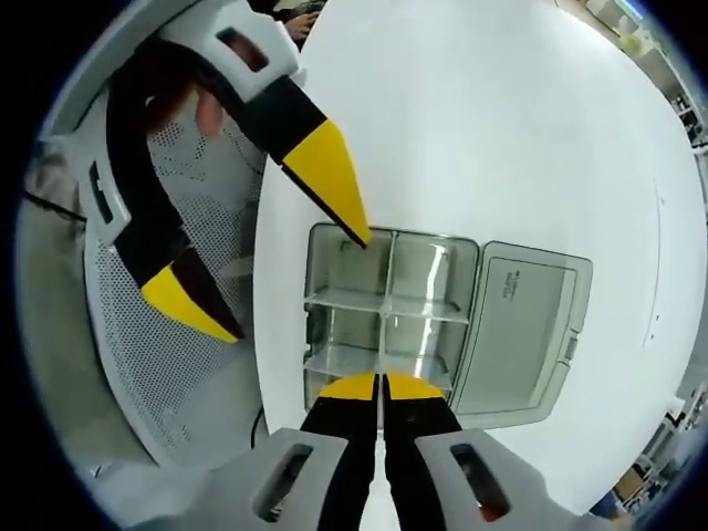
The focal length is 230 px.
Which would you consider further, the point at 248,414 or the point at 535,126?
the point at 248,414

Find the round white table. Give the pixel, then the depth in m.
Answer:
[497, 133], 0.176 m

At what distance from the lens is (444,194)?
7.42 inches

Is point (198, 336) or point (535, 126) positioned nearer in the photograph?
point (535, 126)

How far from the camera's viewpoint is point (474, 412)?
17.0 cm

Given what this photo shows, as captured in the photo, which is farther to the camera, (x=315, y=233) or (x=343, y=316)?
(x=343, y=316)

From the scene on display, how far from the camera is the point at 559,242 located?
0.578ft

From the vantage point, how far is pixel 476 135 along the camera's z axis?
17.9cm

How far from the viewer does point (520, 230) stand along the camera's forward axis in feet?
0.596

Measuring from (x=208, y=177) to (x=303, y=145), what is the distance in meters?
0.196

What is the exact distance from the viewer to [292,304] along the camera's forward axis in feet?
0.703

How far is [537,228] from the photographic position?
179mm

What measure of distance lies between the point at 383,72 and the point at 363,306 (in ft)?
0.779

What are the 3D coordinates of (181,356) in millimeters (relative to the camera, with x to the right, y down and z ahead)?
(-224, 103, 195)

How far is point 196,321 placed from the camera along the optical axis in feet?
0.230

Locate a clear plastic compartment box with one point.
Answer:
(344, 326)

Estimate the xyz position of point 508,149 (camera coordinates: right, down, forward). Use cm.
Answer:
(13.2, -11.6, 17.6)

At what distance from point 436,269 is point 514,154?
14.1 centimetres
